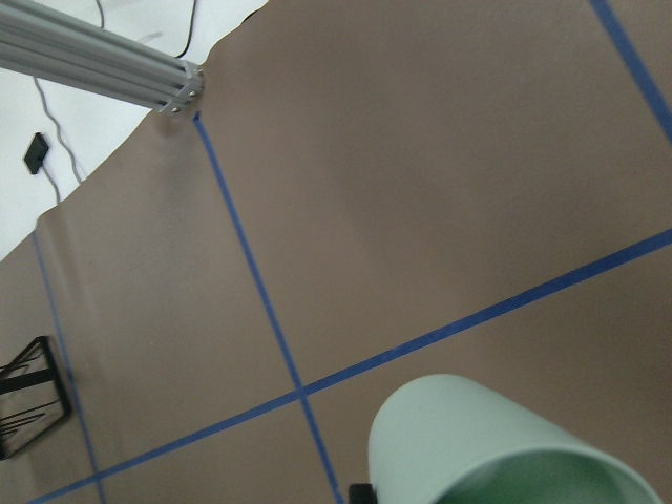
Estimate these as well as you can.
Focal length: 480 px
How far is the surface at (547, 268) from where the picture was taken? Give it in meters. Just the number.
0.400
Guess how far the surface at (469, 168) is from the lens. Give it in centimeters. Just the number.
43.2
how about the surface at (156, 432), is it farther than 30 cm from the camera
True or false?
true
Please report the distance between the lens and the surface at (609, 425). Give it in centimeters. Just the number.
37.9
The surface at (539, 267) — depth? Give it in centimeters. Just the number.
40.3
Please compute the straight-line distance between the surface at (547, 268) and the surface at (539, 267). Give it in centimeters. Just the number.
0.7
